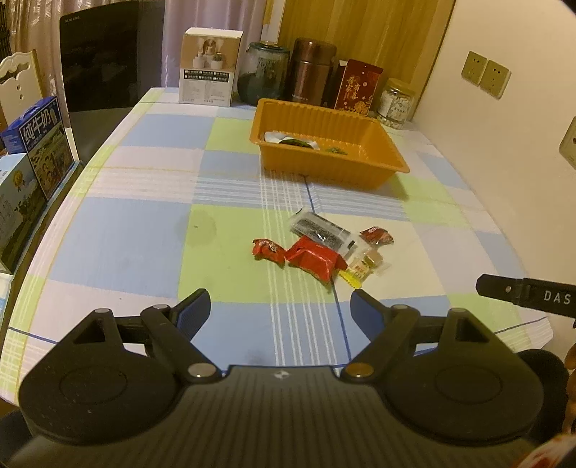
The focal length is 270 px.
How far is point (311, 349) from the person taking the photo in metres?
0.251

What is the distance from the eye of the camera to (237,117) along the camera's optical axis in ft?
1.888

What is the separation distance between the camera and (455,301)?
31.9 centimetres

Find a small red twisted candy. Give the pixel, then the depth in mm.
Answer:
(266, 248), 311 mm

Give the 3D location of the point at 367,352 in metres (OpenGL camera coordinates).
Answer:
(0.024, -0.035, -0.067)

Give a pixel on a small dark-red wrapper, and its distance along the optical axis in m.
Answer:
(376,236), 0.364 m

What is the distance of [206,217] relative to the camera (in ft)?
1.145

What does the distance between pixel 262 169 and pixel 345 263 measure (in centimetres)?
22.4

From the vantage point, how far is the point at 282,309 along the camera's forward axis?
27.7 centimetres

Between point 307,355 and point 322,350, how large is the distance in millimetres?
17

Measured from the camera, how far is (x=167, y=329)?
0.253 ft

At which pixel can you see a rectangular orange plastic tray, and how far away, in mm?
(360, 169), 428 mm

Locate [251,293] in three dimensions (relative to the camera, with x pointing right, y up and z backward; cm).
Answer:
(-3.2, -7.1, -28.4)

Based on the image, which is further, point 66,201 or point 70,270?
point 66,201

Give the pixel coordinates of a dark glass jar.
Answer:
(263, 74)

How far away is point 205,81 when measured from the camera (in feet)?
1.812

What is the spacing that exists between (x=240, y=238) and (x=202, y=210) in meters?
0.070

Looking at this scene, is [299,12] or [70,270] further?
[299,12]

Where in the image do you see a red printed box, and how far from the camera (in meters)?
[356,86], 0.634 meters

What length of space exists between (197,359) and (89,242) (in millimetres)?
305

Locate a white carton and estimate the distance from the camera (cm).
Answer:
(210, 67), 52.9 cm

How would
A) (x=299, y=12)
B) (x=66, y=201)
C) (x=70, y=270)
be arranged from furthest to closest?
(x=299, y=12) > (x=66, y=201) > (x=70, y=270)

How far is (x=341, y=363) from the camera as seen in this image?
243 millimetres
